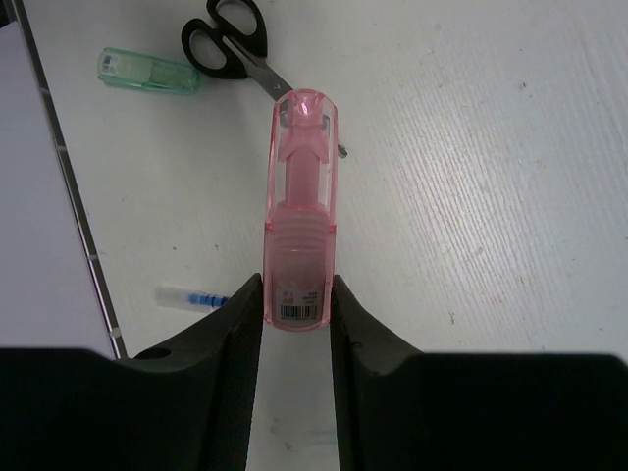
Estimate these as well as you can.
Query: depth of the spot at pixel column 555, row 328
No need to be exact.
Result: Roughly 25 centimetres.
Query: Of the two, the spot at pixel column 88, row 100 and the spot at pixel column 370, row 232, which is closest to the camera?
Result: Pretty sure it's the spot at pixel column 370, row 232.
Query: Say which is nearer to the lens: the spot at pixel column 518, row 127 or the spot at pixel column 69, row 314.
Result: The spot at pixel column 518, row 127.
Query: The spot at pixel column 348, row 276 — depth? No need to be exact.
Result: Looks like 27 centimetres.
Query: How far back from the lens is the spot at pixel column 247, row 217? No need to be exact.
Result: It's roughly 29 centimetres from the lens.
